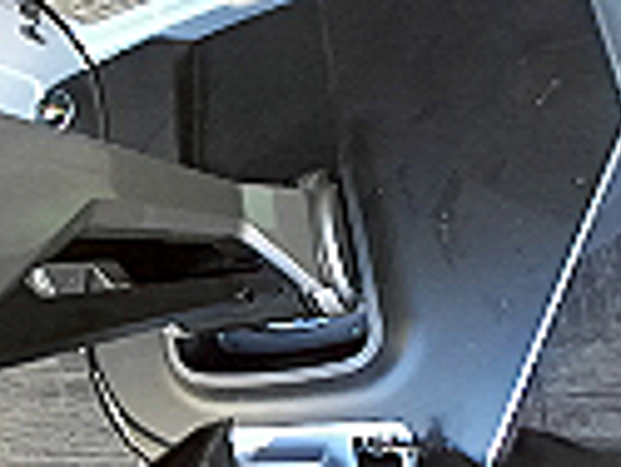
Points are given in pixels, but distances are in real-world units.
How far is the point at [22, 186] to the point at [245, 295]?
Answer:
The vector from the point at [22, 186] to the point at [245, 295] has a length of 15.4 centimeters.
Checking: how far is the point at [539, 116] from my camera right now?
Answer:
The picture puts the point at [539, 116] at a depth of 37.6 centimeters.
Is the camera more than 50 centimeters away from the point at [474, 22]? True or false?
Answer:
False.
Tell me which of the point at [245, 295] and the point at [270, 389] sits nearer to the lens.
Answer:
Between the point at [245, 295] and the point at [270, 389], the lens is nearest to the point at [245, 295].
How far off is the point at [22, 186] from whoever took this picture?
Answer:
The point at [22, 186] lies at roughly 12.3 centimeters from the camera.
